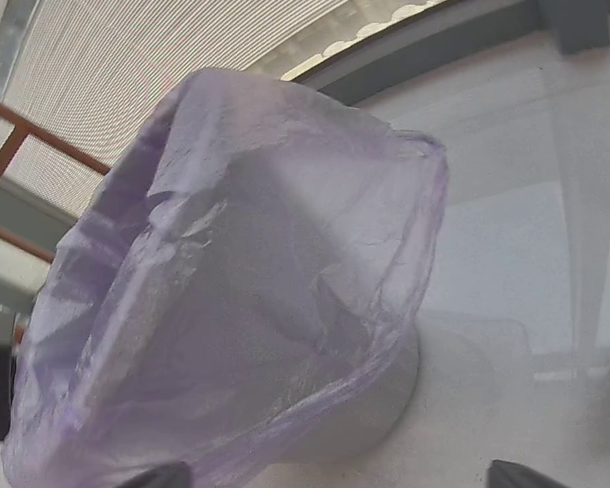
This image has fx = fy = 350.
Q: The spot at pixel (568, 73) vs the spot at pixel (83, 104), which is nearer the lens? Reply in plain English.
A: Should be the spot at pixel (568, 73).
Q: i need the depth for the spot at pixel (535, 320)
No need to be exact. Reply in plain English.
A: I'd say 9 in.
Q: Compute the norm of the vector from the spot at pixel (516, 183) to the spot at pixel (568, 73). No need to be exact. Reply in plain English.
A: Looks like 7 in.
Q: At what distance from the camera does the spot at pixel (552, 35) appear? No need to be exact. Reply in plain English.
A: The camera is 13 in from the spot at pixel (552, 35).
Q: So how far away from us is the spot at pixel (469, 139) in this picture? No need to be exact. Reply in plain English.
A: Estimated at 14 in.
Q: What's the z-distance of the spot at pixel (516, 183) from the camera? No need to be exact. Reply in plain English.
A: Close to 12 in.
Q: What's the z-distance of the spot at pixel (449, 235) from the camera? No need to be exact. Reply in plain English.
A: Maybe 12 in.
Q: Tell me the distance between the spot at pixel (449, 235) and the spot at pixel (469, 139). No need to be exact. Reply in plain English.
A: 5 in
